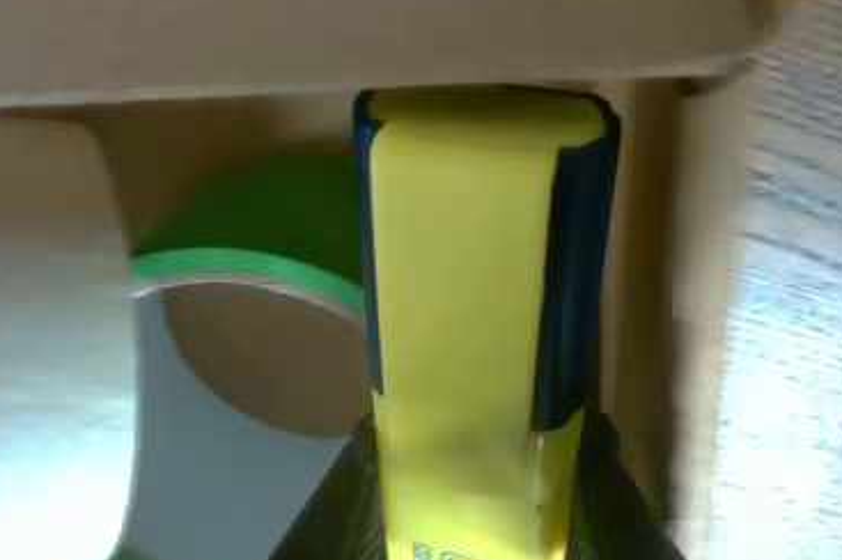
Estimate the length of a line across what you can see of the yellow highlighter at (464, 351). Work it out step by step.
Actual size: about 2.3 cm
Endpoints: (372, 351), (595, 351)
Size in the image = 595 - 372 = 223 px
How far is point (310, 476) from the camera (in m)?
0.20
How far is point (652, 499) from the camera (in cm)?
21.0
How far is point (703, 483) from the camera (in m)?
0.21
